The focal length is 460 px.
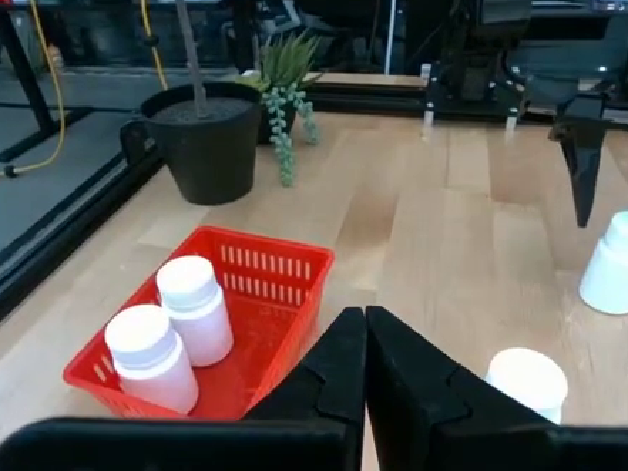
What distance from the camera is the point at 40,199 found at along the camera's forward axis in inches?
83.11

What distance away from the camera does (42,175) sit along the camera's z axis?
2.30 meters

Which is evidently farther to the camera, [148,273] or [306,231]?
[306,231]

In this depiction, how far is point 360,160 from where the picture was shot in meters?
0.56

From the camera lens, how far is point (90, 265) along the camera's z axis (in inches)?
16.17

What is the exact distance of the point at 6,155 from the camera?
246.1 cm

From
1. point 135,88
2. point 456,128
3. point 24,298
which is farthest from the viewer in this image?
point 135,88

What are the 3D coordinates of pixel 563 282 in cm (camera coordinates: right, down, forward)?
(20.3, 3.8, 37.6)

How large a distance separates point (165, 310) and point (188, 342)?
0.089ft

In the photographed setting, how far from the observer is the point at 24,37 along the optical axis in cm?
290.4

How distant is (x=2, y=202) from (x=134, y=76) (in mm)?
1754

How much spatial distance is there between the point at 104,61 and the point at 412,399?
3976 mm

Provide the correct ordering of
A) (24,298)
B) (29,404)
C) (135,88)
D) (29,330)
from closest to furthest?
(29,404) < (29,330) < (24,298) < (135,88)

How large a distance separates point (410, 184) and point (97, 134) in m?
2.63

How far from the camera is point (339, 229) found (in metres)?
0.45

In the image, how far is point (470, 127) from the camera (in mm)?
622

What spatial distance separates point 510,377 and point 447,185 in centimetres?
31.0

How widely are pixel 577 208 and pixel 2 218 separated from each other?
228.7 centimetres

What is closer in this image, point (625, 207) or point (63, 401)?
point (63, 401)

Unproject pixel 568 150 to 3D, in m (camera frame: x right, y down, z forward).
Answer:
(0.193, -0.065, 0.353)

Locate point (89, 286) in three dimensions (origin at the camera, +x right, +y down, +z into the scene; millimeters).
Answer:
(-192, 44, 388)

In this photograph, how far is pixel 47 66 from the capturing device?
318.2cm

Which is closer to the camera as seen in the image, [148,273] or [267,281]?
[267,281]
